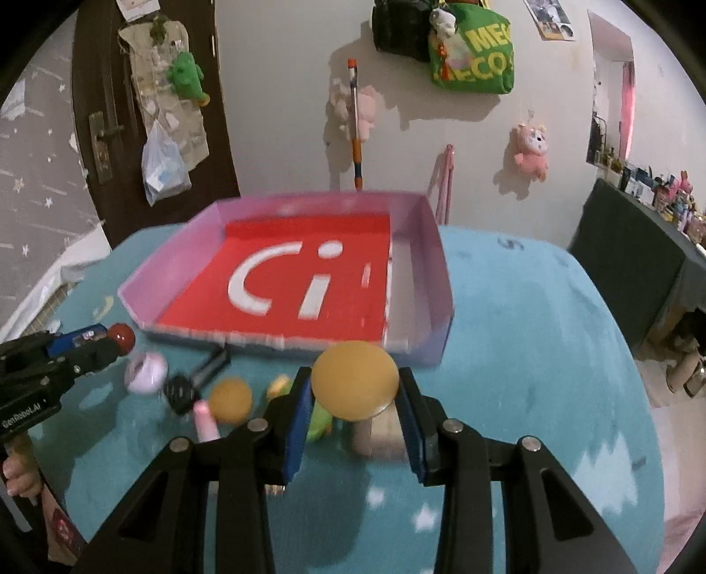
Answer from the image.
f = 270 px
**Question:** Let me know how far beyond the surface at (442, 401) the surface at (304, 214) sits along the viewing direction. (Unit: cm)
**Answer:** My estimate is 17 centimeters.

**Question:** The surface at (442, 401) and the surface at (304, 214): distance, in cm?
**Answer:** The distance is about 30 centimeters.

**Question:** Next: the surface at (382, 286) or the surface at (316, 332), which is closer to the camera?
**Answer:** Pretty sure it's the surface at (316, 332).

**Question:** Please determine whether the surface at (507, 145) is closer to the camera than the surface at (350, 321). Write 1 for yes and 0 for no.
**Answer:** 0

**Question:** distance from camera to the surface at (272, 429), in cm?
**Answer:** Around 8 centimeters.

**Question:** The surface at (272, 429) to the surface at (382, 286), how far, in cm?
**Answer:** Around 22 centimeters, point to point.

